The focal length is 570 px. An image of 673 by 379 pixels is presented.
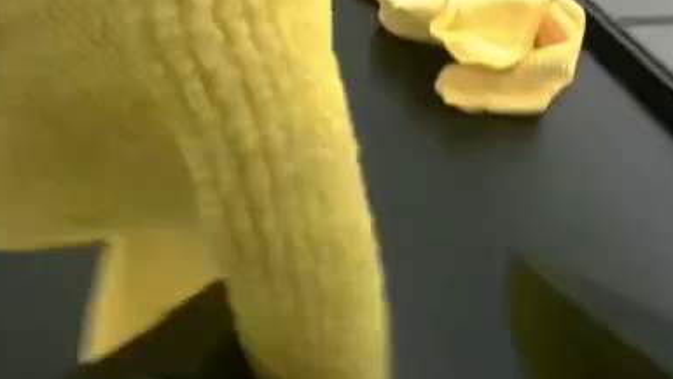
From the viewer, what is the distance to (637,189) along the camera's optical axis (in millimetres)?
351

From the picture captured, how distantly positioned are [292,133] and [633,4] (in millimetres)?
2726

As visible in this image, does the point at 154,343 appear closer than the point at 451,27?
Yes

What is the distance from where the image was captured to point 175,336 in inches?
2.72

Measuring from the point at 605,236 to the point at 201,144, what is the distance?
30.5cm

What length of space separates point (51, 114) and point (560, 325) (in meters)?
0.089

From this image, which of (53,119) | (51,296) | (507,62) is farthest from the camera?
(507,62)

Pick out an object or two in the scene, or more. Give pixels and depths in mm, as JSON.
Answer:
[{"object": "hanging towel", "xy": [221, 82], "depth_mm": 67}]

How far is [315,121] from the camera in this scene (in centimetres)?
6.9

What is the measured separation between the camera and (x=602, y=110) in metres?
0.403

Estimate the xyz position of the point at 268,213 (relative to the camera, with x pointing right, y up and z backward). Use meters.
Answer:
(-0.008, -0.003, -0.070)

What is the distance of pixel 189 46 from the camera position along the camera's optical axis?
0.219ft

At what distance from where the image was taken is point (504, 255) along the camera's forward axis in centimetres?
30.0

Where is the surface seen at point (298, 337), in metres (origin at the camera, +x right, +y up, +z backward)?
(-0.005, -0.019, -0.074)

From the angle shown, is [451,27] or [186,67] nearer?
[186,67]

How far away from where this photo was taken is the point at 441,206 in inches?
12.48

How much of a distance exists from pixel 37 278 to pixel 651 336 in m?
0.250

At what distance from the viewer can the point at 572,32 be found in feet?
1.267
